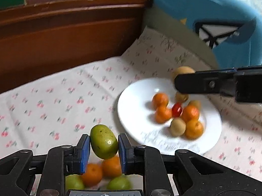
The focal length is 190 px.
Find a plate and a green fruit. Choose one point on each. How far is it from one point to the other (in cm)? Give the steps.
Plate: pixel (131, 105), depth: about 34.9 cm
Green fruit: pixel (104, 144), depth: about 14.6 cm
Offset in the image plane: about 5.1 cm
Depth offset = 34.9 - 14.6 = 20.3 cm
Total distance = sqrt(offset in the image plane^2 + depth offset^2) = sqrt(5.1^2 + 20.3^2) = 20.9 cm
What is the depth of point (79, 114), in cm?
33.1
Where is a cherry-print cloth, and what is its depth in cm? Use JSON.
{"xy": [29, 110], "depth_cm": 32.3}
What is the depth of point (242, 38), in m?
0.265
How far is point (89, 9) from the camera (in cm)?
37.0
